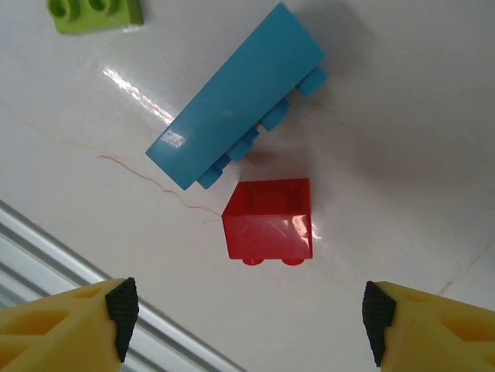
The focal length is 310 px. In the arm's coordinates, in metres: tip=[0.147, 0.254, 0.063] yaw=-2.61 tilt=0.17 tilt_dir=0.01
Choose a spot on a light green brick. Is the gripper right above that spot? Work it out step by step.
Light green brick: pixel (97, 14)
Going straight down, the gripper lands at: (258, 255)
Gap right in the image ≈ -0.061 m
Gap up in the image ≈ 0.083 m
Image right, in the arm's axes = (cos(yaw), sin(yaw)) = (cos(-2.61), sin(-2.61)) = (-0.862, -0.507)
Image up, in the arm's axes = (-sin(yaw), cos(yaw)) = (0.507, -0.862)
Move = gap right · image right + gap up · image up = -0.061 · (-0.862, -0.507) + 0.083 · (0.507, -0.862) = (0.095, -0.041) m
New position = tip + move = (0.147, 0.254) + (0.095, -0.041) = (0.242, 0.213) m
Distance to move = √(0.095² + (-0.041)²) = 0.103 m
Lined up (within 0.02 m)? 0.103 ≥ 0.02, so no
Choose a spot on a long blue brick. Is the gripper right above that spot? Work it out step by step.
Long blue brick: pixel (236, 108)
Going straight down, the gripper lands at: (258, 255)
Gap right in the image ≈ -0.008 m
Gap up in the image ≈ 0.053 m
Image right, in the arm's axes = (cos(yaw), sin(yaw)) = (cos(-2.61), sin(-2.61)) = (-0.862, -0.507)
Image up, in the arm's axes = (-sin(yaw), cos(yaw)) = (0.507, -0.862)
Move = gap right · image right + gap up · image up = -0.008 · (-0.862, -0.507) + 0.053 · (0.507, -0.862) = (0.034, -0.042) m
New position = tip + move = (0.147, 0.254) + (0.034, -0.042) = (0.181, 0.212) m
Distance to move = √(0.034² + (-0.042)²) = 0.054 m
Lined up (within 0.02 m)? 0.054 ≥ 0.02, so no
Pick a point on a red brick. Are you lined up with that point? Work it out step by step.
Red brick: pixel (267, 221)
Going straight down, the gripper lands at: (258, 255)
Gap right in the image ≈ 0.002 m
Gap up in the image ≈ 0.016 m
Image right, in the arm's axes = (cos(yaw), sin(yaw)) = (cos(-2.61), sin(-2.61)) = (-0.862, -0.507)
Image up, in the arm's axes = (-sin(yaw), cos(yaw)) = (0.507, -0.862)
Move = gap right · image right + gap up · image up = 0.002 · (-0.862, -0.507) + 0.016 · (0.507, -0.862) = (0.006, -0.015) m
New position = tip + move = (0.147, 0.254) + (0.006, -0.015) = (0.153, 0.239) m
Distance to move = √(0.006² + (-0.015)²) = 0.016 m
Lined up (within 0.02 m)? 0.016 < 0.02, so yes
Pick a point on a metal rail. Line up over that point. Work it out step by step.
Metal rail: pixel (46, 248)
Going straight down, the gripper lands at: (258, 255)
Gap right in the image ≈ -0.127 m
Gap up in the image ≈ -0.033 m (measured in the arm's xy plane; from this camera angle, the point appears above the landing spot)
Image right, in the arm's axes = (cos(yaw), sin(yaw)) = (cos(-2.61), sin(-2.61)) = (-0.862, -0.507)
Image up, in the arm's axes = (-sin(yaw), cos(yaw)) = (0.507, -0.862)
Move = gap right · image right + gap up · image up = -0.127 · (-0.862, -0.507) + (-0.033) · (0.507, -0.862) = (0.093, 0.093) m
New position = tip + move = (0.147, 0.254) + (0.093, 0.093) = (0.240, 0.347) m
Distance to move = √(0.093² + 0.093²) = 0.132 m
Lined up already (within 0.02 m)? 0.132 ≥ 0.02, so no
